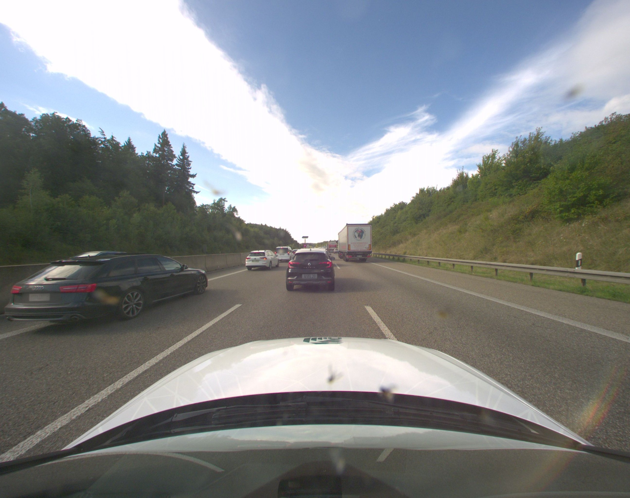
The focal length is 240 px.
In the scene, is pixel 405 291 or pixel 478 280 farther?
pixel 478 280

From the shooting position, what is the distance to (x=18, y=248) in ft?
76.5

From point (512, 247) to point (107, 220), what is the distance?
167 feet

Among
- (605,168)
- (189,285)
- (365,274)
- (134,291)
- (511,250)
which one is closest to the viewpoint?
(134,291)

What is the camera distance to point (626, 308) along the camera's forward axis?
5683 millimetres

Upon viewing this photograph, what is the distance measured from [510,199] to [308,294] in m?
30.1

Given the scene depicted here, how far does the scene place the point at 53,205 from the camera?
2903 cm

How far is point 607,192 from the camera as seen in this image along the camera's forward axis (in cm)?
1399

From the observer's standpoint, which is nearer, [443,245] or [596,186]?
[596,186]

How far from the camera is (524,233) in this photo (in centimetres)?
1722

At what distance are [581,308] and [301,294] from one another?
723 cm

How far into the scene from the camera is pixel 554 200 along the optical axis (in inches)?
617

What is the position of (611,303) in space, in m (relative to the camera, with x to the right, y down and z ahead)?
(7.61, 1.42, 6.13)

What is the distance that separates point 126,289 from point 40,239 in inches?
1241

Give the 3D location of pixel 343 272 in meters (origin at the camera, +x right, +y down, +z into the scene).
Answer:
(1.49, 1.57, 14.79)

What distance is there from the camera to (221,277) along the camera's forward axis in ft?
44.1

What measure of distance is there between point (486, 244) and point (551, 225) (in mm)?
3935

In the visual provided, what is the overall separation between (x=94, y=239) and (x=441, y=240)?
4494cm

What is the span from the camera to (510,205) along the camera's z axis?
26499 mm

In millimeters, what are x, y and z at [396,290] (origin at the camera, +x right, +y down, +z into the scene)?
(2740, 1519, 8373)

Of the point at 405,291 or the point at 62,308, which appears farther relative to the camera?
the point at 405,291

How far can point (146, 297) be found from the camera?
583 centimetres

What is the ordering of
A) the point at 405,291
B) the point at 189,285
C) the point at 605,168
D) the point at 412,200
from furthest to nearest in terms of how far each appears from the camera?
the point at 412,200, the point at 605,168, the point at 405,291, the point at 189,285
